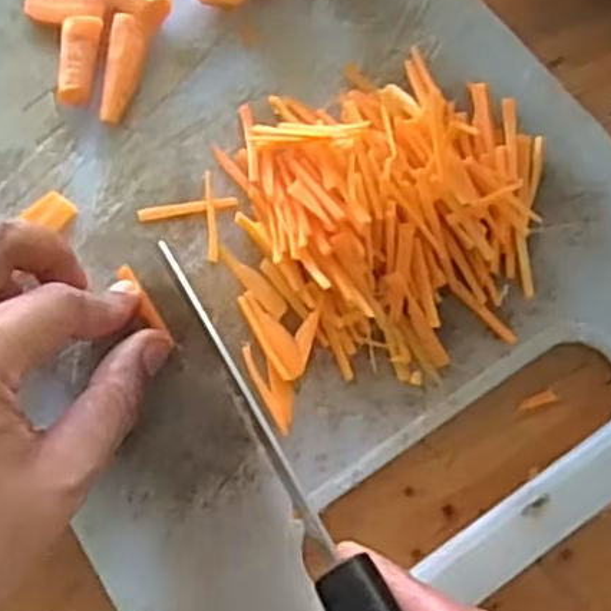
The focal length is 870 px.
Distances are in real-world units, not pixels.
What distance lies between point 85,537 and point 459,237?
0.558ft

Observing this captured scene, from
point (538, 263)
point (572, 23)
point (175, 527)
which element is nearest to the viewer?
point (175, 527)

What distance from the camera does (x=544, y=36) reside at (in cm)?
37.6

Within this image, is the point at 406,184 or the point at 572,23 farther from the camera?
the point at 572,23

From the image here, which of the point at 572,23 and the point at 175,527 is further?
the point at 572,23

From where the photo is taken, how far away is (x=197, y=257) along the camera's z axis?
33.0 centimetres

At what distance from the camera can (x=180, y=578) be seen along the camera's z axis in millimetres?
294

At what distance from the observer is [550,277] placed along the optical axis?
1.076 feet

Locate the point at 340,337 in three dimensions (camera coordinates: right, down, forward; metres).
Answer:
(0.013, 0.012, 0.317)

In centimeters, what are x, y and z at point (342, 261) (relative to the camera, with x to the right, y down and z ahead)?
(1.3, -1.6, 31.4)

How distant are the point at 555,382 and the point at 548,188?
7.6 cm

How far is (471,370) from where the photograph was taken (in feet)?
1.032

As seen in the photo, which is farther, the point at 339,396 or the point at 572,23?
the point at 572,23

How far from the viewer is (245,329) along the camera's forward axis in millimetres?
321

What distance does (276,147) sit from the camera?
1.099 feet

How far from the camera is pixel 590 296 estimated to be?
325mm

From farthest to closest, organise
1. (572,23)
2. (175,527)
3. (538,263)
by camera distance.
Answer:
(572,23) > (538,263) > (175,527)

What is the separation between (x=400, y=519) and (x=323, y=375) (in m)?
0.057

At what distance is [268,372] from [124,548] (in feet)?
0.254

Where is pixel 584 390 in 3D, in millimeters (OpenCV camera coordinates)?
(102, 31, 322)

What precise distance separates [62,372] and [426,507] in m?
0.139

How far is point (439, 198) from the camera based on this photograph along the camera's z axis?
322mm

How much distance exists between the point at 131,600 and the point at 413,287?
0.145 metres
